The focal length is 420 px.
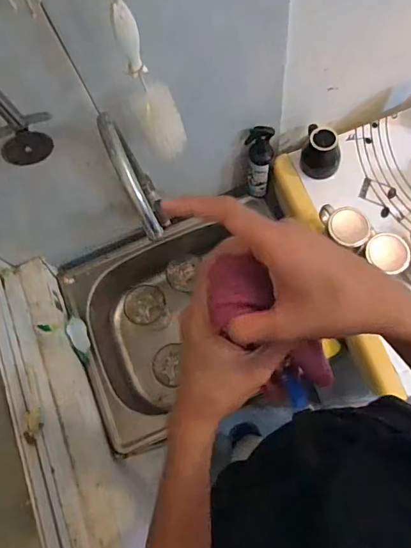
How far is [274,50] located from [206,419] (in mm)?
548

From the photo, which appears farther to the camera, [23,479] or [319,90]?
[319,90]

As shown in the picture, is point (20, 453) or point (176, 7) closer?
point (176, 7)

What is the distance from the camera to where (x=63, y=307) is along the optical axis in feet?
2.978

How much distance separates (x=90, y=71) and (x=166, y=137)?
12.2 cm

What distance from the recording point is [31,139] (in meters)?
0.542

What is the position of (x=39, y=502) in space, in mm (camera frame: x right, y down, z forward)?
(-258, 360, 680)

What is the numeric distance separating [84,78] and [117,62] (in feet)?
0.161

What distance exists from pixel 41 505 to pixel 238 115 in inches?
28.28

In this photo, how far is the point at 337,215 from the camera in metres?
0.699

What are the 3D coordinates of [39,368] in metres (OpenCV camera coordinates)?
(-0.309, 0.178, 0.816)

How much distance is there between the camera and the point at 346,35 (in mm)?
948

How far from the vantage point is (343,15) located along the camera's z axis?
0.931m

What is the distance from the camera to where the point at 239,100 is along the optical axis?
0.705 meters

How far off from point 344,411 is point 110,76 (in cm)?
55.9

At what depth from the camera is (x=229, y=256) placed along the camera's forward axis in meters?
0.313

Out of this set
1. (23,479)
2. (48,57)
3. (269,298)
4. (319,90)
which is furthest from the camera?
(319,90)

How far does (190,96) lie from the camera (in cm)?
66.0

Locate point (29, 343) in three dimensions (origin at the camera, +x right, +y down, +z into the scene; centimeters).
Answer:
(-33.3, 13.2, 83.2)

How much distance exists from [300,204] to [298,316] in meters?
0.576

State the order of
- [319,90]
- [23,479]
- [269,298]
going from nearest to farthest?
[269,298] < [23,479] < [319,90]

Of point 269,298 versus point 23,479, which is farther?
point 23,479

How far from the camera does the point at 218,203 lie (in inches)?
11.05
